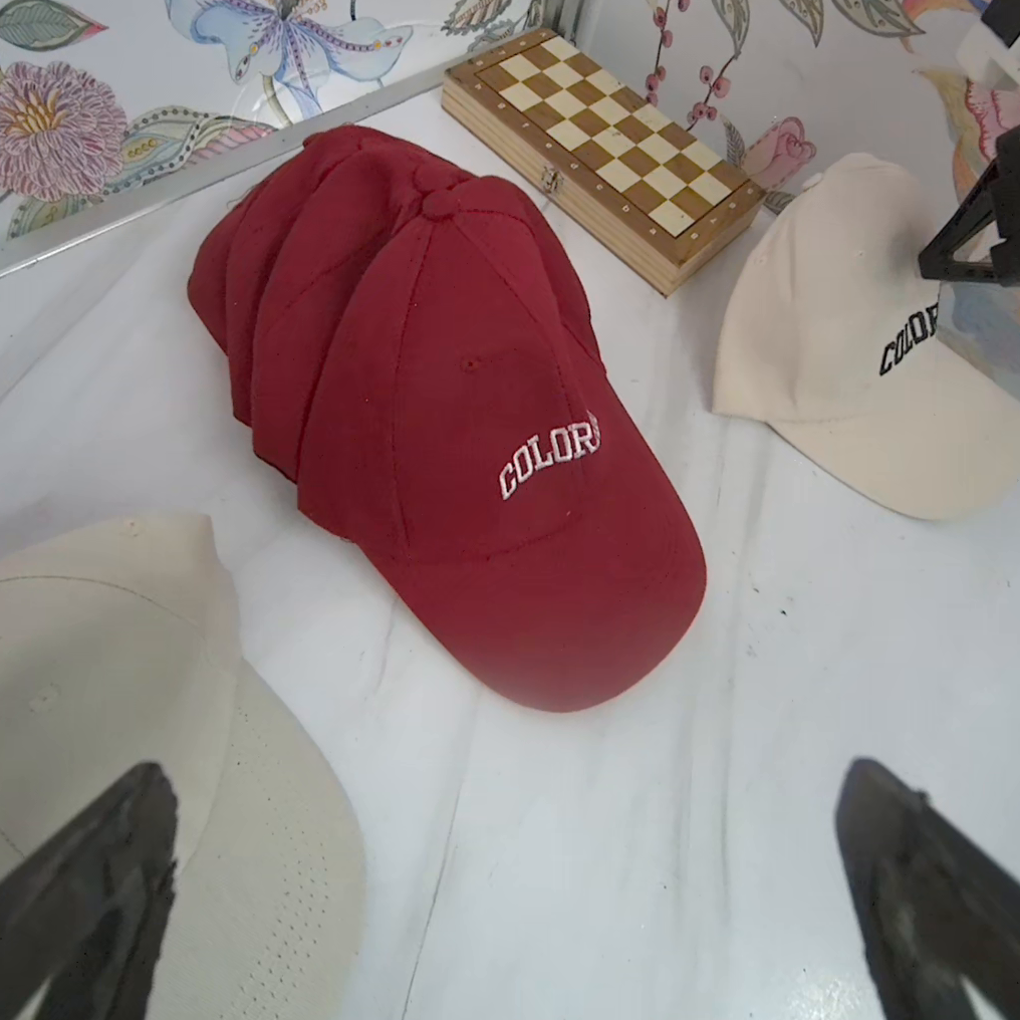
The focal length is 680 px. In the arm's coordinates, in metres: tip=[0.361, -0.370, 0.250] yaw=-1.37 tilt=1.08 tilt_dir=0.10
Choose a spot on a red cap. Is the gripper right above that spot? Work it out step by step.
Red cap: pixel (475, 462)
Where the gripper would land: (410, 874)
Offset right in the image ~ 0.013 m
Offset up in the image ~ 0.142 m
Image right, in the arm's axes = (cos(yaw), sin(yaw)) = (cos(-1.37), sin(-1.37)) = (0.199, -0.980)
Image up, in the arm's axes = (-sin(yaw), cos(yaw)) = (0.980, 0.199)
Move = offset right * image right + offset up * image up = 0.013 * (0.199, -0.980) + 0.142 * (0.980, 0.199) = (0.142, 0.016) m
Target = tip + move = (0.361, -0.370) + (0.142, 0.016) = (0.503, -0.354) m
Length of the move = sqrt(0.142**2 + 0.016**2) = 0.143 m
Lined up (within 0.02 m)? 0.143 >= 0.02, so no
